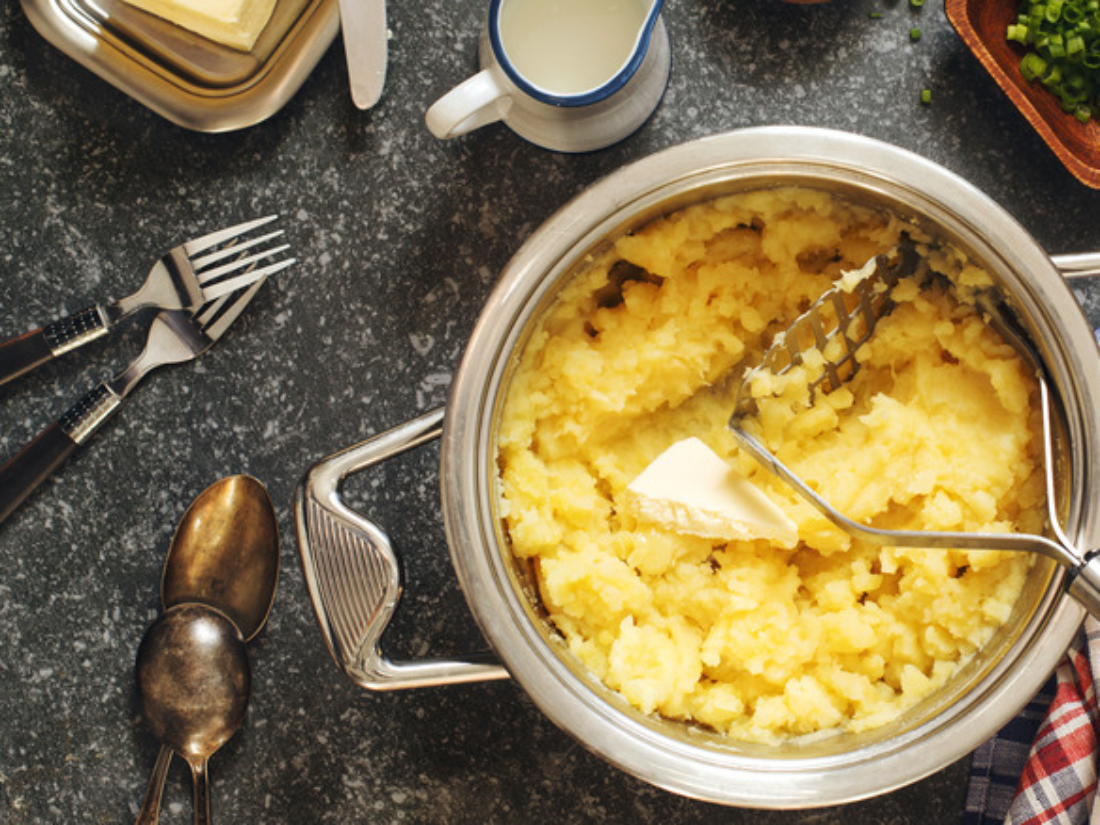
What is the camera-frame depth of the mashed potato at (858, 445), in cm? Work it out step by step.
Edges: (775, 187), (775, 744)
True size parallel to the image plane ≈ 21.1 cm
Size in pixels = 744 - 187 = 557 px
Focal length ≈ 2030 px
Distance = focal length · true size / size in pixels = 2030 · 21.1 / 557 = 76.9 cm
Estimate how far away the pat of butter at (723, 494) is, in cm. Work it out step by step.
Edges: (669, 446), (793, 548)
True size parallel to the image plane ≈ 6.0 cm
Size in pixels = √((793 - 669)² + (548 - 446)²) = 161 px
Distance = focal length · true size / size in pixels = 2030 · 6.0 / 161 = 75.7 cm
